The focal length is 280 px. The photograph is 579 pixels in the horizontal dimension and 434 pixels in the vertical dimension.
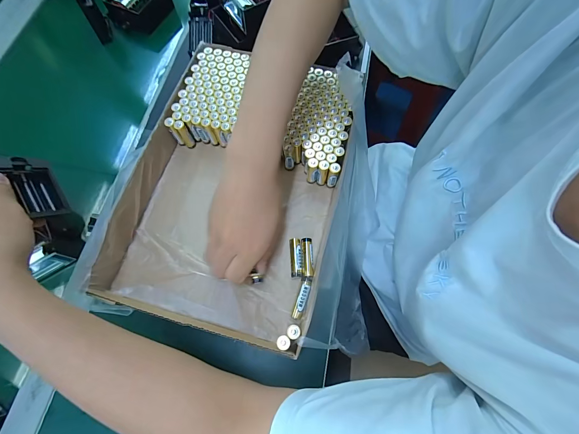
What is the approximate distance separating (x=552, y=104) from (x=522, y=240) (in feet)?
0.32

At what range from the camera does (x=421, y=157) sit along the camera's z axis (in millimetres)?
357

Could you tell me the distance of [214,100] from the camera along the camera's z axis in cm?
39.0

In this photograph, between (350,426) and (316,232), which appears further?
(316,232)

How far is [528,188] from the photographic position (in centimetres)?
19.8

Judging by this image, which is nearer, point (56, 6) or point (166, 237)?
point (166, 237)

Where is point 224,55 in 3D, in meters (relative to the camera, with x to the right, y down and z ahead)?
(-0.097, -0.241, 0.415)

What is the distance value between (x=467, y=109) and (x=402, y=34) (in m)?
0.10

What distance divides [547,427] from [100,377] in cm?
29.9

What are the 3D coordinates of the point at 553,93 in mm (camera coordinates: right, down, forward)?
(181, -84, 190)

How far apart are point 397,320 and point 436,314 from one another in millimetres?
184

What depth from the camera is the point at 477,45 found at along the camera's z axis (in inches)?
9.41

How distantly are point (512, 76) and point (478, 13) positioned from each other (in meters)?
0.06

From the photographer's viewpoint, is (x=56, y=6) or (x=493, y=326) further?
(x=56, y=6)

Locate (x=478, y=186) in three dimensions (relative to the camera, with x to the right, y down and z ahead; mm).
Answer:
(175, -28, 257)

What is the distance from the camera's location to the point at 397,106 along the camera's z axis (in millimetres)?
1226

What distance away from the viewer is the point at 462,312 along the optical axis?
0.759ft

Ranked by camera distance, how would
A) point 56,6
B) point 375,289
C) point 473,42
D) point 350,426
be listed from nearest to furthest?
point 350,426
point 473,42
point 375,289
point 56,6

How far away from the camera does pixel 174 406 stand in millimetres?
230

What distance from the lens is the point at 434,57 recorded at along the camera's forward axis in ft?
0.90

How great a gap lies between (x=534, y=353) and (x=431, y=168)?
17.5 cm

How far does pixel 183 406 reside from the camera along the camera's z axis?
232mm

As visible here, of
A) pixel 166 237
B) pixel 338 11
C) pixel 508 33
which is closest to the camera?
pixel 508 33
